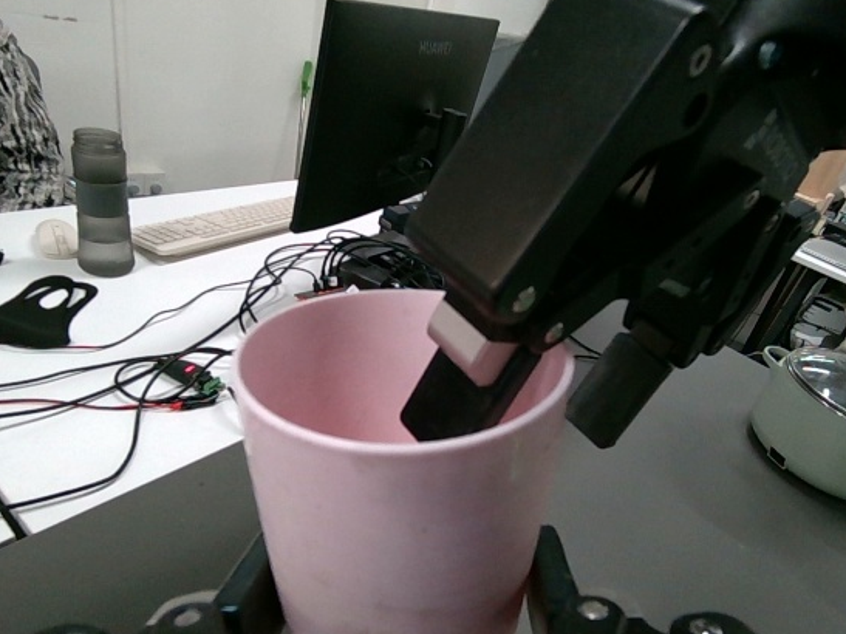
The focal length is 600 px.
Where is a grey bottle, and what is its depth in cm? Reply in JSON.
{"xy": [104, 232], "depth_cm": 90.6}
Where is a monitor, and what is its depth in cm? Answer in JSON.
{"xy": [399, 70], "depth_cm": 89.3}
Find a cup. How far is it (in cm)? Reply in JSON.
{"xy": [399, 537], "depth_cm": 9.6}
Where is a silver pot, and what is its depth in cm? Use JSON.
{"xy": [842, 421], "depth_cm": 83.2}
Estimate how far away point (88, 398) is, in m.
0.715
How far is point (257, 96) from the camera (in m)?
2.411
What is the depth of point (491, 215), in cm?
11.8
